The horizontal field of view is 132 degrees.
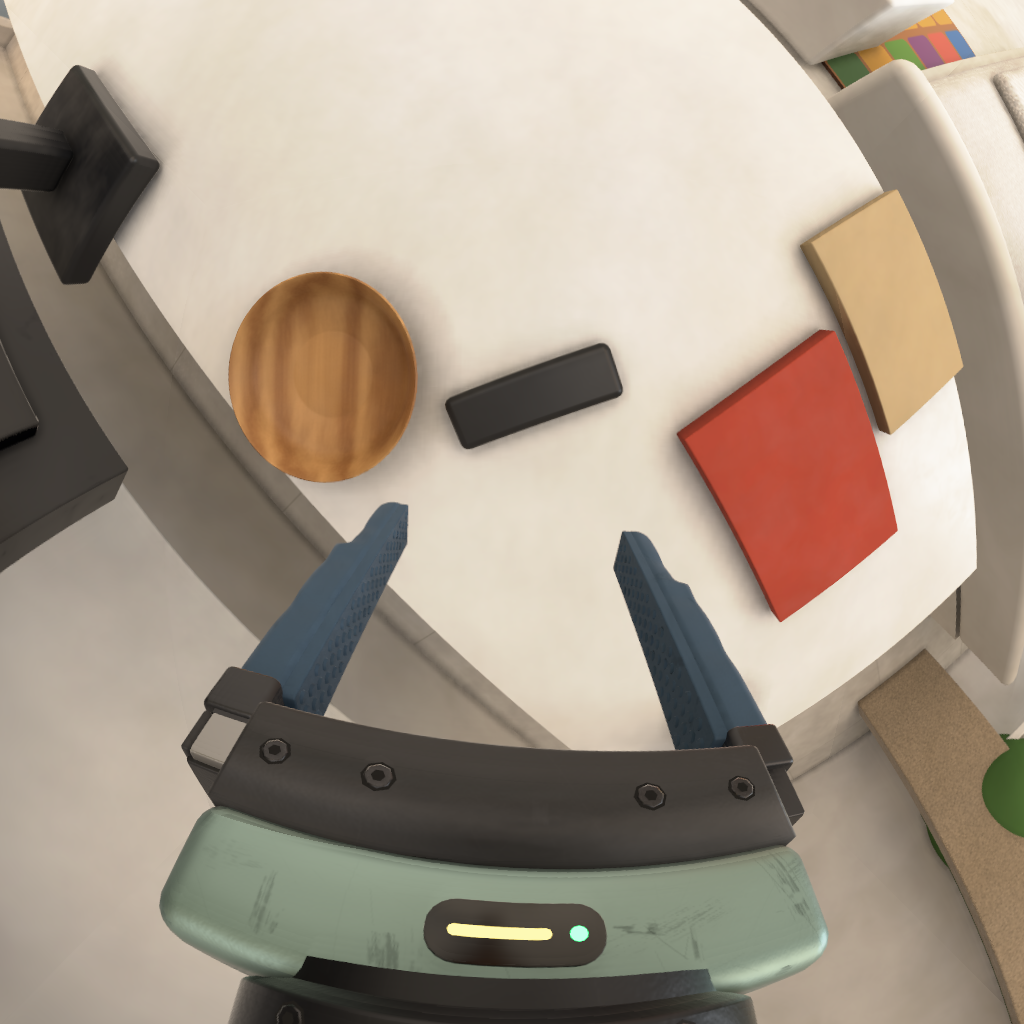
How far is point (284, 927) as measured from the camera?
0.027 meters

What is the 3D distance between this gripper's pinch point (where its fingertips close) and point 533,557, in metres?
0.273

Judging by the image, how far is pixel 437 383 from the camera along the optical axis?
374mm

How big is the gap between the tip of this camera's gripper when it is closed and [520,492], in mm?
246

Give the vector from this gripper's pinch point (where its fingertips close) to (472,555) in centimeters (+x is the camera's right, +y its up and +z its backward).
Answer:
(-4.0, -3.4, -27.1)

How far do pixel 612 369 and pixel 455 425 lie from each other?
141 mm

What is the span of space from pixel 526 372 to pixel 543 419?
1.67 inches

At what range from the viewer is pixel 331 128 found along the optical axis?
10.84 inches

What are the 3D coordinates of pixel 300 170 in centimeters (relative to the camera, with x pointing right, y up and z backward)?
(-19.5, 31.4, -29.2)

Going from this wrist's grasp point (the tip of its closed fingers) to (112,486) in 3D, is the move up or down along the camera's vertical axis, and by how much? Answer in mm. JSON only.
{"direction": "up", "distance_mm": 26}

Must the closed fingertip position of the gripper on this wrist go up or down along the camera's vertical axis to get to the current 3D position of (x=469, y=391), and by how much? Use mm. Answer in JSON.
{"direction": "up", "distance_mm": 111}

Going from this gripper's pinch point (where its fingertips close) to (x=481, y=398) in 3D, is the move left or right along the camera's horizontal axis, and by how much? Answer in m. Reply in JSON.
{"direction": "left", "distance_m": 0.026}

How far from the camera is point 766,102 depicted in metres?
0.245

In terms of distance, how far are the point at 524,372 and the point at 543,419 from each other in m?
0.043

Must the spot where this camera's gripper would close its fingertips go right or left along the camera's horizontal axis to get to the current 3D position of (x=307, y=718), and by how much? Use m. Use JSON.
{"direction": "left", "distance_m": 0.031}

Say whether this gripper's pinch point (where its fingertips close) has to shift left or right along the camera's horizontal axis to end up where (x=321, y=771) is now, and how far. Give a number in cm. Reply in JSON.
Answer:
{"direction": "left", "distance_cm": 2.6}

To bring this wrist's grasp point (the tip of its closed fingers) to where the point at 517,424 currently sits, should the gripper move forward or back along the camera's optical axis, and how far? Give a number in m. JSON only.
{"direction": "forward", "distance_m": 0.203}

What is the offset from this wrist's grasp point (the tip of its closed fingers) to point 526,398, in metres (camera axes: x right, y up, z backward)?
(0.011, 0.104, -0.194)

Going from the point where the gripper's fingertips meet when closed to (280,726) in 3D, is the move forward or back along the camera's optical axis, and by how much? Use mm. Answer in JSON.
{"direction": "back", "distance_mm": 115}

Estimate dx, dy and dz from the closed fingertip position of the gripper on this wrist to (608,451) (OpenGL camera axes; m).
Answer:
(0.087, 0.064, -0.226)
